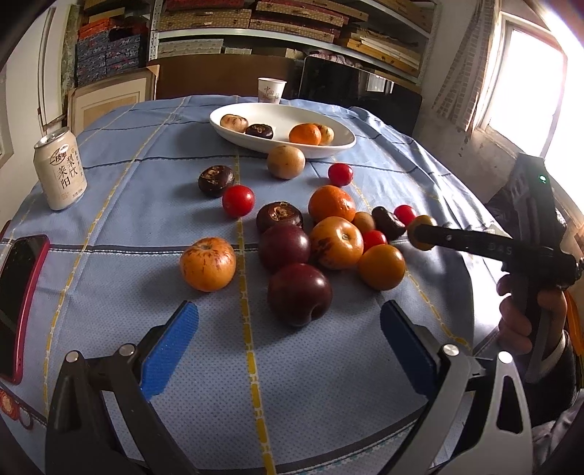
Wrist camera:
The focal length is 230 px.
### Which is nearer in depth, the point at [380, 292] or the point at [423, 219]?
point at [380, 292]

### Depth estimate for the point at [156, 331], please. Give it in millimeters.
77

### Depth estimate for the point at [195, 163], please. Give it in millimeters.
267

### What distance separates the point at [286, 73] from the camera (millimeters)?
1092

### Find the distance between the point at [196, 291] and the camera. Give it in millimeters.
148

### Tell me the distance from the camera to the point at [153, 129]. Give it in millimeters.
336

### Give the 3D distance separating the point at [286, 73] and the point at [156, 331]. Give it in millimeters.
1468

